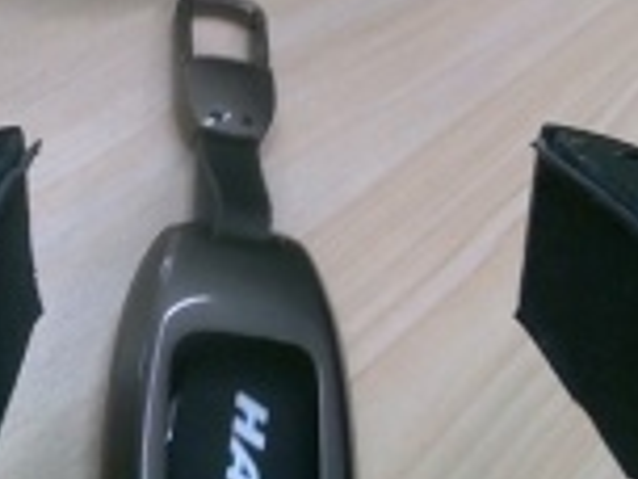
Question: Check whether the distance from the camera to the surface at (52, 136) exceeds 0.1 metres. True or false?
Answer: true

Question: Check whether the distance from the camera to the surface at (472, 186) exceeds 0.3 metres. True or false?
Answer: false

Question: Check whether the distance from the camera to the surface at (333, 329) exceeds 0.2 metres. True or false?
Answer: false

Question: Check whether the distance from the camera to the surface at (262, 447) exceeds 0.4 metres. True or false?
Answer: false

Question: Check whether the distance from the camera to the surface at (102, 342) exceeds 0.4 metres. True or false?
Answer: false

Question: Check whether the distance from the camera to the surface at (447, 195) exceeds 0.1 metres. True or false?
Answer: true

